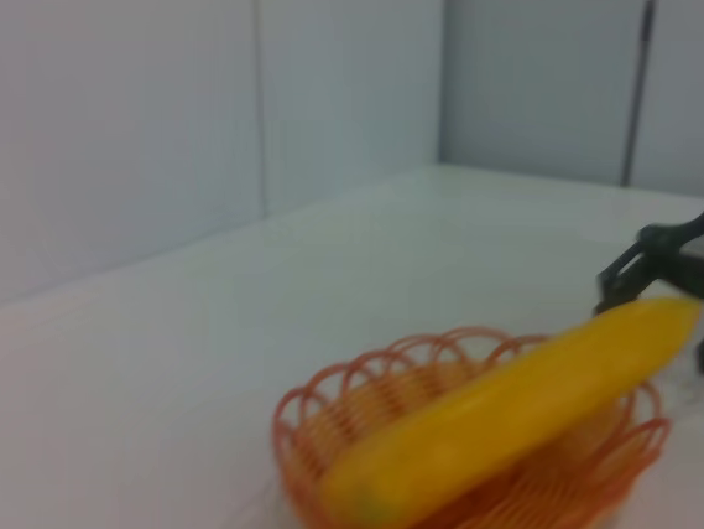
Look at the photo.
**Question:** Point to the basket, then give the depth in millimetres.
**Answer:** x=355, y=389, 324 millimeters

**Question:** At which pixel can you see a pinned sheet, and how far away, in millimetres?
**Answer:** The camera can't see the pinned sheet from here.

